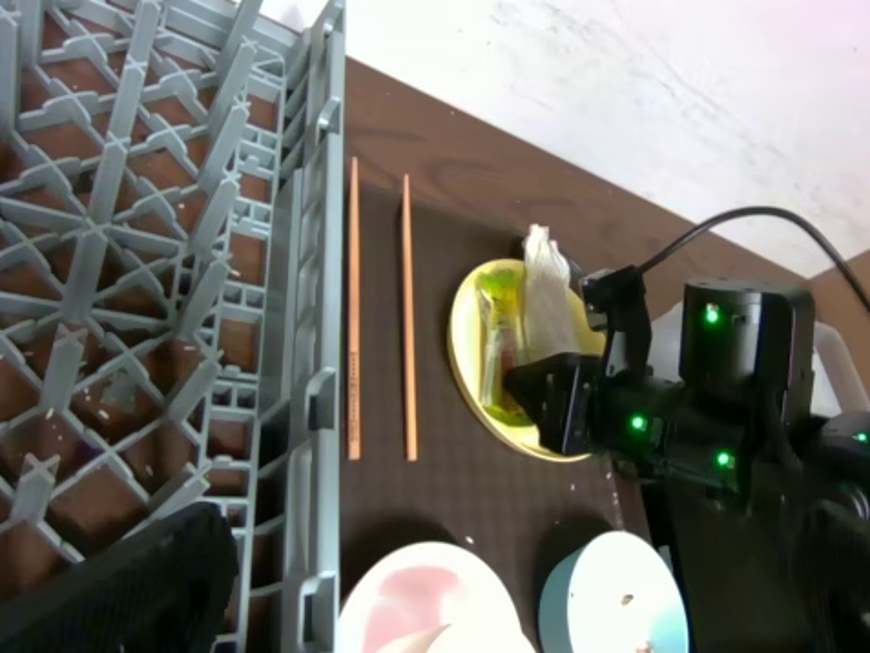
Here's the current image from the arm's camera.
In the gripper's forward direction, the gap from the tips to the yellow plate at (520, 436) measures three hundred nine millimetres.
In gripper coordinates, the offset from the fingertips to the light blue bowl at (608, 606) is seventy-eight millimetres to the right, three hundred twenty millimetres down and two hundred forty-one millimetres forward.
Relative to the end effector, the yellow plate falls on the right.
